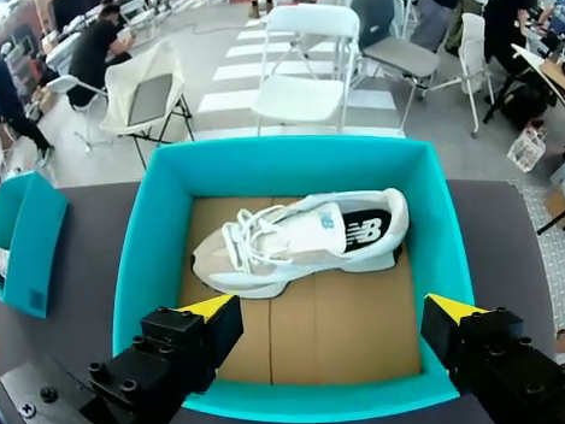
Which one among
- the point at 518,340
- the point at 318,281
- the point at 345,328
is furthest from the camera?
the point at 318,281

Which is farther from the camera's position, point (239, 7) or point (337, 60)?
point (239, 7)

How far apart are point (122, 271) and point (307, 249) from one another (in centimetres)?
21.6

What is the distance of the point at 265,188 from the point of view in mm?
394

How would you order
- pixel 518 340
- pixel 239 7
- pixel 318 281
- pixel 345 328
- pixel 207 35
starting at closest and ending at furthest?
pixel 518 340
pixel 345 328
pixel 318 281
pixel 207 35
pixel 239 7

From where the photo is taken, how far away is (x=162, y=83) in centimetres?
130.3

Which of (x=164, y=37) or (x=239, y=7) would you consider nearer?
(x=164, y=37)

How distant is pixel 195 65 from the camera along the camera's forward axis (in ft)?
7.097

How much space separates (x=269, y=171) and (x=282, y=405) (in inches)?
11.51

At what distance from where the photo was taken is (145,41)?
113.19 inches

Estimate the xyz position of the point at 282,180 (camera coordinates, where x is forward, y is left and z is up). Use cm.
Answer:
(37.2, 0.0, 4.7)

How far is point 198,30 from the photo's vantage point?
272.4 cm

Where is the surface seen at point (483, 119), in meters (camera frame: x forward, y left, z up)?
(1.485, -1.603, 0.770)

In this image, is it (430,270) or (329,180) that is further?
(329,180)

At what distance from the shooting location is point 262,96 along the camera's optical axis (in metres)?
1.089

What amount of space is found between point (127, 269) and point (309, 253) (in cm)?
20.9

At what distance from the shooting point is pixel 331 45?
207.2 cm

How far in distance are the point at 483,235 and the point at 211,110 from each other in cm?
185.7

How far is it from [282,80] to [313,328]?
116.3 cm

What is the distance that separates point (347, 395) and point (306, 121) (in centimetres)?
94.3

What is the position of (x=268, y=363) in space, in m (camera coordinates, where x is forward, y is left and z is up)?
(0.303, 0.029, -0.205)

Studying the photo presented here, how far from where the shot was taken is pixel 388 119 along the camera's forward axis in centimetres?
153.3

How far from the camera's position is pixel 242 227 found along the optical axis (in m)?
0.299
